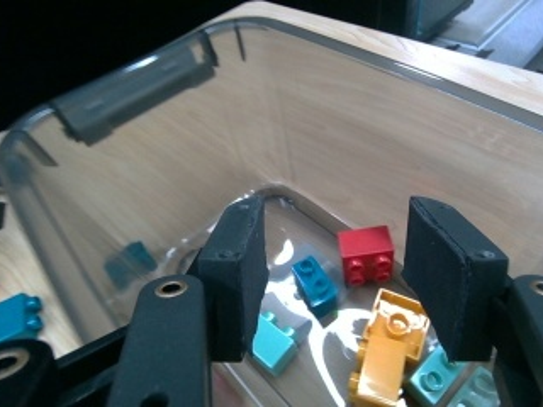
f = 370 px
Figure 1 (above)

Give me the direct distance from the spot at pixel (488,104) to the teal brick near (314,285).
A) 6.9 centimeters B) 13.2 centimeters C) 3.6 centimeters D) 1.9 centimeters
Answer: B
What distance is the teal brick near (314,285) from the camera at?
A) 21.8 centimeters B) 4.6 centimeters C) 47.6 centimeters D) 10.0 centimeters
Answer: A
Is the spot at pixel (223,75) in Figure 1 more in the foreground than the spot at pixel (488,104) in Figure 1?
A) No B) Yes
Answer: A
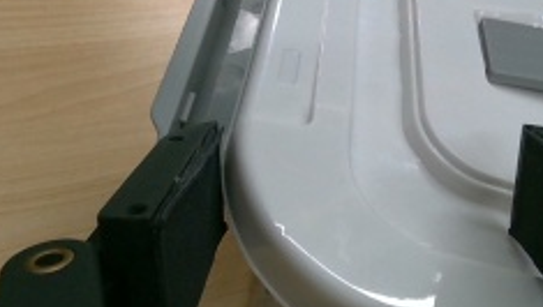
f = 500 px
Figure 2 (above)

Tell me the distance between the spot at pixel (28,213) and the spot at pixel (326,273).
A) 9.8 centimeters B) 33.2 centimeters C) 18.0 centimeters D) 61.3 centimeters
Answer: C
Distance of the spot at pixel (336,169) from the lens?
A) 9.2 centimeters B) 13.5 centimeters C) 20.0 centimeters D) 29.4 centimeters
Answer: A
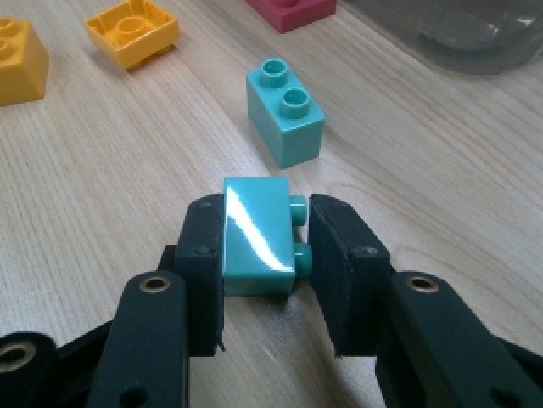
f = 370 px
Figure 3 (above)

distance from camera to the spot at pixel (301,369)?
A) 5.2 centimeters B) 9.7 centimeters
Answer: B
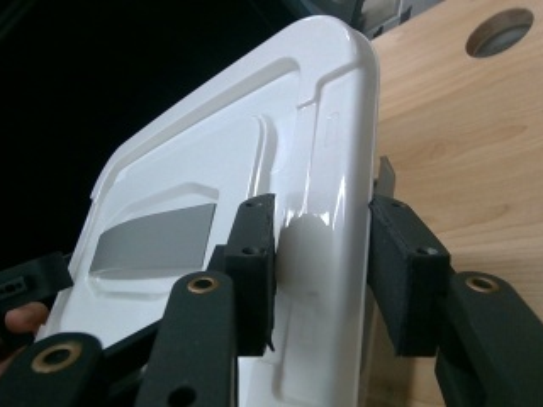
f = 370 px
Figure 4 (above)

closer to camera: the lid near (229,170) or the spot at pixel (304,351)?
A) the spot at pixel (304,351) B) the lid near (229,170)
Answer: A
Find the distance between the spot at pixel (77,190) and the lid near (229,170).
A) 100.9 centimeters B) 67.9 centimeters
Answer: A
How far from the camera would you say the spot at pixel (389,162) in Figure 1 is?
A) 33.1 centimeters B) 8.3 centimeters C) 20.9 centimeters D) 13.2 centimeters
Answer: C
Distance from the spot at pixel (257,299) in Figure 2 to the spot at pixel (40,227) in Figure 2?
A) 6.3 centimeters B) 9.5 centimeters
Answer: B
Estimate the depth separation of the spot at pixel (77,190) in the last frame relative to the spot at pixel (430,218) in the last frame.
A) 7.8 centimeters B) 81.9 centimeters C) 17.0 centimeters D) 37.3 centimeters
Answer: B
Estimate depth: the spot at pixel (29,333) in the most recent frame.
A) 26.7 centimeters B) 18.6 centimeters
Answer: A
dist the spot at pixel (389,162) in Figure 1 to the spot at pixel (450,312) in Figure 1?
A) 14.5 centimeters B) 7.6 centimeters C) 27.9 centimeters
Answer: A
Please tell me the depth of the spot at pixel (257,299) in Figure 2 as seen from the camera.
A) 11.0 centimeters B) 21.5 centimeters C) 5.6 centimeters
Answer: B
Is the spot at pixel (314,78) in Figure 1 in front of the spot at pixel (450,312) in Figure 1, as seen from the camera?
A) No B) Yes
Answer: A
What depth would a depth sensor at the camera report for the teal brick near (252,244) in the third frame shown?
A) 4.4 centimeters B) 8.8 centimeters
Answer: B
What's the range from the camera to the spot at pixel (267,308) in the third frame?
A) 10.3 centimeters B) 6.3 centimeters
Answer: A
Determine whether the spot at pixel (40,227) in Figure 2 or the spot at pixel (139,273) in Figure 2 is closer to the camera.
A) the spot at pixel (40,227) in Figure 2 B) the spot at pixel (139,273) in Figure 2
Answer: B
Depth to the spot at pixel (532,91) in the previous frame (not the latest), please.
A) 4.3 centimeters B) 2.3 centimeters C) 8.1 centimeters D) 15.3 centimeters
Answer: D
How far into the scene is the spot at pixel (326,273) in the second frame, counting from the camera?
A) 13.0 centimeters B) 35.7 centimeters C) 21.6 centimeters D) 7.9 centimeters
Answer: D
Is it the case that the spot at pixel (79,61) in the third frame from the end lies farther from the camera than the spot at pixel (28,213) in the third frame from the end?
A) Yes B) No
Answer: A
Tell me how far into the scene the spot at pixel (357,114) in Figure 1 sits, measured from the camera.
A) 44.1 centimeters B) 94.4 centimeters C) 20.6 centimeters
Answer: C
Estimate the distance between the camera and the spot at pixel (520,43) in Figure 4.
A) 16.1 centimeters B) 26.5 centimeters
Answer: B
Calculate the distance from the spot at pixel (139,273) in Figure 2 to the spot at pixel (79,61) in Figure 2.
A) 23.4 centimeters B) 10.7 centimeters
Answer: A
